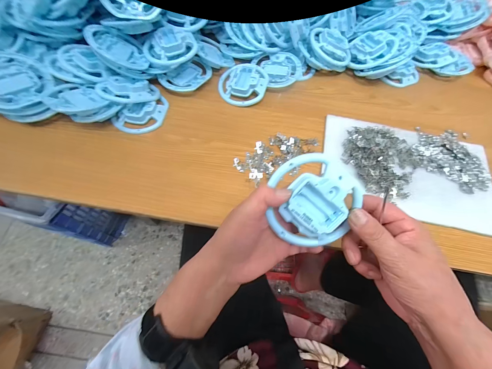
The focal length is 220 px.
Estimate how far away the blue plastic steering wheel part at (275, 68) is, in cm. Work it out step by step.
Edges: (254, 59), (301, 76)
Real size ≈ 10.8 cm
Apparent size = sqrt((301 - 254)^2 + (76 - 59)^2) = 50 px
Depth = focal length * real size / apparent size = 220 * 10.8 / 50 = 47.5 cm
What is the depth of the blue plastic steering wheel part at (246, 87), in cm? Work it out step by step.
Edges: (217, 85), (267, 85)
Real size ≈ 10.2 cm
Apparent size = 267 - 217 = 50 px
Depth = focal length * real size / apparent size = 220 * 10.2 / 50 = 44.9 cm
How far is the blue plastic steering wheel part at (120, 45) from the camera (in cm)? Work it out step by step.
Edges: (83, 32), (149, 64)
Real size ≈ 13.3 cm
Apparent size = sqrt((149 - 83)^2 + (64 - 32)^2) = 73 px
Depth = focal length * real size / apparent size = 220 * 13.3 / 73 = 40.1 cm
